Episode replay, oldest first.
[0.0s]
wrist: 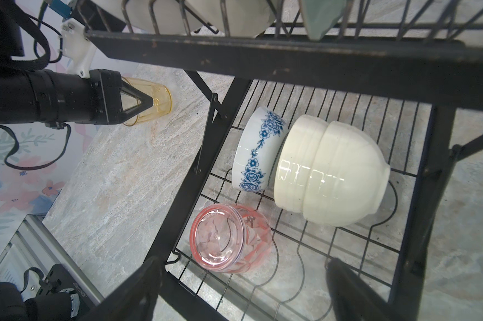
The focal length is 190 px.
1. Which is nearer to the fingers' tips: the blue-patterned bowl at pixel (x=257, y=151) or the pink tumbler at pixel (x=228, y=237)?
pink tumbler
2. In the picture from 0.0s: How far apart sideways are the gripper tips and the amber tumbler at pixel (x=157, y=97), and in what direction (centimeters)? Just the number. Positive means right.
-16.5
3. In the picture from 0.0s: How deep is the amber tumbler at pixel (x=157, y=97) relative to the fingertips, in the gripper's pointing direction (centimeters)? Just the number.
32.3
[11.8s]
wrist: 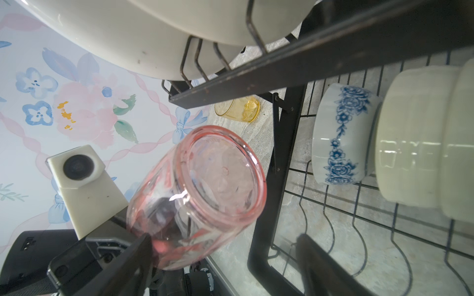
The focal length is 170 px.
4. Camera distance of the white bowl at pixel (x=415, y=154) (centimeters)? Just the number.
11.5
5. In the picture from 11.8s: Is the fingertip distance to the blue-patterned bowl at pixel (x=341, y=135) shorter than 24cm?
Yes.
